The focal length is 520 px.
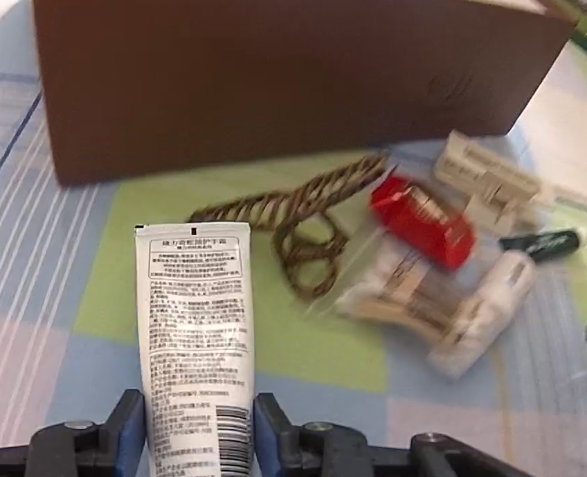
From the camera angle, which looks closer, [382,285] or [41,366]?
[41,366]

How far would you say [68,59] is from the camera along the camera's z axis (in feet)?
0.625

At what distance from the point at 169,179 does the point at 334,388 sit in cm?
14.1

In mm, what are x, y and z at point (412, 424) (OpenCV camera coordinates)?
(57, 83, 221)

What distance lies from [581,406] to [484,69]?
8.27 inches

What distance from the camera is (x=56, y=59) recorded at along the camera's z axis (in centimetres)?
18.8

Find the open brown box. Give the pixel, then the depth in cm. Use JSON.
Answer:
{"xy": [281, 67], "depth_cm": 24.2}

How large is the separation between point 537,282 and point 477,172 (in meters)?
0.078

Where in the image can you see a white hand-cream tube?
[194, 322]

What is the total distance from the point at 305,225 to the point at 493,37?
0.543 ft

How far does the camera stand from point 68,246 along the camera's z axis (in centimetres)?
23.2

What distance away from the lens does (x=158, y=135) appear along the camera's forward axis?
24.8 centimetres

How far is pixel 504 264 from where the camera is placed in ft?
0.876

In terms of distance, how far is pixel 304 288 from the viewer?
0.803 feet

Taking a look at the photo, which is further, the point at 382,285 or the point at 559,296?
the point at 559,296

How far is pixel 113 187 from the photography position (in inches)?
10.24

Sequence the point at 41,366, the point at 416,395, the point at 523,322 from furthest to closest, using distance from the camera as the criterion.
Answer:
the point at 523,322 > the point at 416,395 > the point at 41,366

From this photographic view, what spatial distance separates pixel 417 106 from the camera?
0.309 meters

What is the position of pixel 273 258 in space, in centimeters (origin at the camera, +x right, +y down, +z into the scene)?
(-1.0, 1.0, 25.7)
